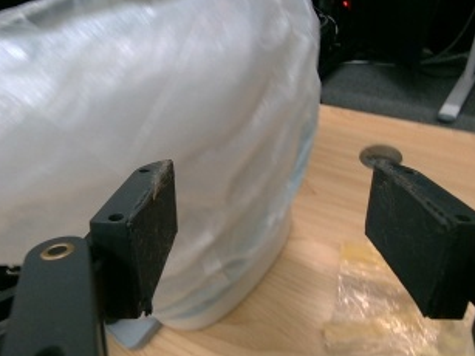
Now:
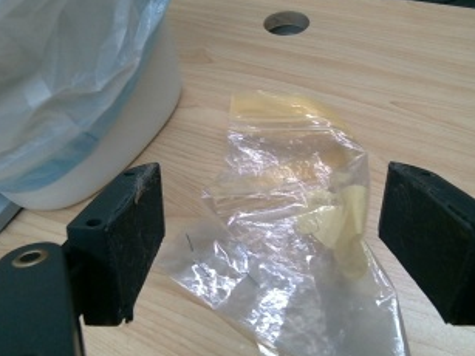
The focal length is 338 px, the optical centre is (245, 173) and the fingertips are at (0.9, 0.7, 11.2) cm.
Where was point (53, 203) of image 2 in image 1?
[190, 324]
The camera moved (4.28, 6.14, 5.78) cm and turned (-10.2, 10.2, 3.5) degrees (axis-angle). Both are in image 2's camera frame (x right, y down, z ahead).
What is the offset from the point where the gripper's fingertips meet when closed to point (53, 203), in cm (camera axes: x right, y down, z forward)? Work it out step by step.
Match in image 1: (190, 324)
Lens distortion: small
Without the rotation = (190, 324) rotated by (10.2, -10.2, -3.5) degrees = (139, 266)
Shift in x = 139 - 53 = 86 px
Pixels from centre = 139 - 245 = -106 px
Depth = (focal length * move right - pixels from centre * move ahead) / shift = (338 * 4.28 - (-106) * 5.78) / 86 = (1446.64 - (-612.68)) / 86 = 2059.32 / 86 = 23.9 cm
Right of the camera ~ -13.7 cm
Down from the camera ~ 2.2 cm
Offset = (right, down, depth) - fingertips = (-13.7, 2.2, 23.9) - (0.9, 0.7, 11.2) = (-14.6, 1.5, 12.7) cm
Would the fingertips close on that exact spot? no
